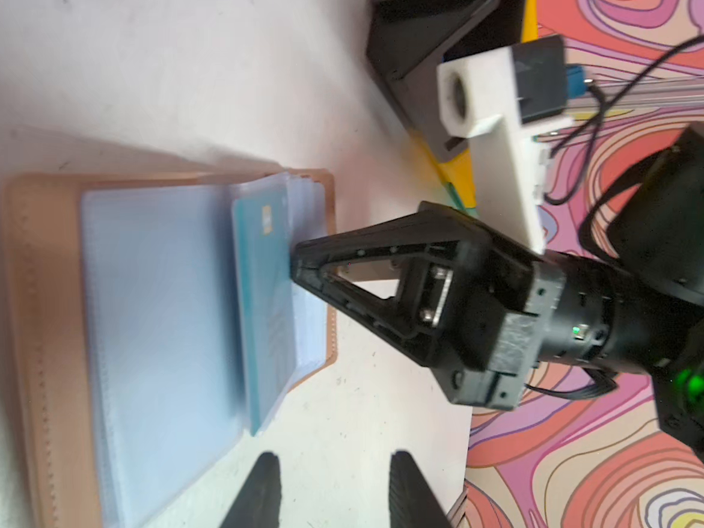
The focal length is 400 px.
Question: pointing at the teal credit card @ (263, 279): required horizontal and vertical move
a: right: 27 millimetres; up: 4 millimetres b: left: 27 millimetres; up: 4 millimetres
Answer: b: left: 27 millimetres; up: 4 millimetres

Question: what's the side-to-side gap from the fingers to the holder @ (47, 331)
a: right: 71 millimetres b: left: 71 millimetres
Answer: b: left: 71 millimetres

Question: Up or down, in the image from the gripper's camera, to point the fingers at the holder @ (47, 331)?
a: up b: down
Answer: a: up

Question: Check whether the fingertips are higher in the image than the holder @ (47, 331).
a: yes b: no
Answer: b: no

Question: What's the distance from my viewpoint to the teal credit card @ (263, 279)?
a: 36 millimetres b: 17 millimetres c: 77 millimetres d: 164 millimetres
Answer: d: 164 millimetres

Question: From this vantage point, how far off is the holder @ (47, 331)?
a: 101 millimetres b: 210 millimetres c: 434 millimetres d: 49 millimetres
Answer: a: 101 millimetres

